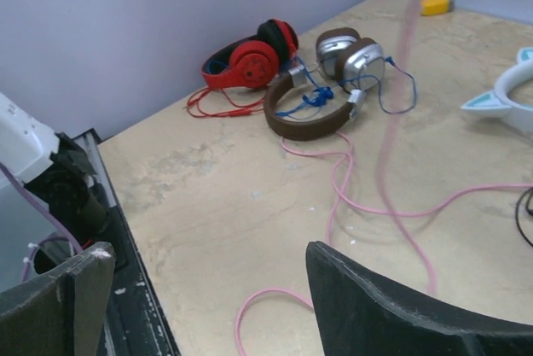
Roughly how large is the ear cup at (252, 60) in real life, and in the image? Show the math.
Physical size ≈ 8.1 cm
Opposite edges: (238, 46), (271, 79)
Apparent size = sqrt((271 - 238)^2 + (79 - 46)^2) = 47 px
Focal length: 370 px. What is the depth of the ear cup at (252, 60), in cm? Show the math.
Distance = focal length * physical size / apparent size = 370 * 8.1 / 47 = 63.8 cm
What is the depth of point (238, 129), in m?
0.63
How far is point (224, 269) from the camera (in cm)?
45.8
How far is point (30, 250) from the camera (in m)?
0.58
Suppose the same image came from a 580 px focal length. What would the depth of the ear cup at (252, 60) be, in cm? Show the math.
Distance = focal length * physical size / apparent size = 580 * 8.1 / 47 = 100.0 cm
